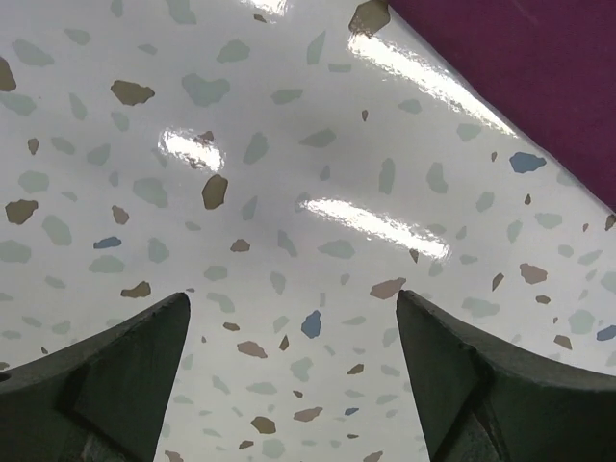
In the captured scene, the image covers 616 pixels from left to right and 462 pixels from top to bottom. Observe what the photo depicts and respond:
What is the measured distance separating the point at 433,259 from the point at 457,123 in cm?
7.8

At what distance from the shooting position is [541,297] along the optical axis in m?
0.235

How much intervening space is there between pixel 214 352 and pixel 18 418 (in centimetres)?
19.1

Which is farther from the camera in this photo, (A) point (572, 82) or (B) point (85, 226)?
(B) point (85, 226)

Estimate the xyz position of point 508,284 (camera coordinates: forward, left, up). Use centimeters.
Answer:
(23.0, -12.0, -3.1)

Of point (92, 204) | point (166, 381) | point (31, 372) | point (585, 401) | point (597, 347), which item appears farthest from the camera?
point (597, 347)

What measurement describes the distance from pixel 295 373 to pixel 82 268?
0.149m

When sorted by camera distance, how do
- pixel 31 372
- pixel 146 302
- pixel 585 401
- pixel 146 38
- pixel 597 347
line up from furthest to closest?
pixel 597 347 > pixel 146 302 > pixel 146 38 > pixel 31 372 > pixel 585 401

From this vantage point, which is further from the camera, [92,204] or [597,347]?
[597,347]

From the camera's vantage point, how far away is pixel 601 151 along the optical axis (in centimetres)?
19.2

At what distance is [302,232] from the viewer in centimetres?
21.0

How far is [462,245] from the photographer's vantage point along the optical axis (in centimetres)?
21.7

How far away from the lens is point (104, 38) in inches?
6.56

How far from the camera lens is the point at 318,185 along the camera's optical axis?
7.83 inches

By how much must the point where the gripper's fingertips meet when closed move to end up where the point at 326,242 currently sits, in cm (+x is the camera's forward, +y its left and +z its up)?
(6.5, -1.5, 2.0)

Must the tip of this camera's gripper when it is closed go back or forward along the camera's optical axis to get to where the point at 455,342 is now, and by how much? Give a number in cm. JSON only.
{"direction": "back", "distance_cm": 5.5}

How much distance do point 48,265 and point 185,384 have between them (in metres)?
0.115

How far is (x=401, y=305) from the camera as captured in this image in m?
0.142

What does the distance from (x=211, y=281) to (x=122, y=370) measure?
12.9 centimetres

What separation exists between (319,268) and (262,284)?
0.116ft

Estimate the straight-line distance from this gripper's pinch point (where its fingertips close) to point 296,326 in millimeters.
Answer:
96

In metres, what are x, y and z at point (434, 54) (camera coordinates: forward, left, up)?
(0.174, -0.056, 0.084)

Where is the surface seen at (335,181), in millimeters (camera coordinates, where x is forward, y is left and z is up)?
(198, -11, 28)

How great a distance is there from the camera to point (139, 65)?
0.172 m

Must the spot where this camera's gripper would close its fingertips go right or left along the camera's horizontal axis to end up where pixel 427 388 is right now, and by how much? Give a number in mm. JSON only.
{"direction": "right", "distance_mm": 43}

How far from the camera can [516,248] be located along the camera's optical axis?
0.219 metres

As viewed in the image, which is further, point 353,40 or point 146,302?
point 146,302
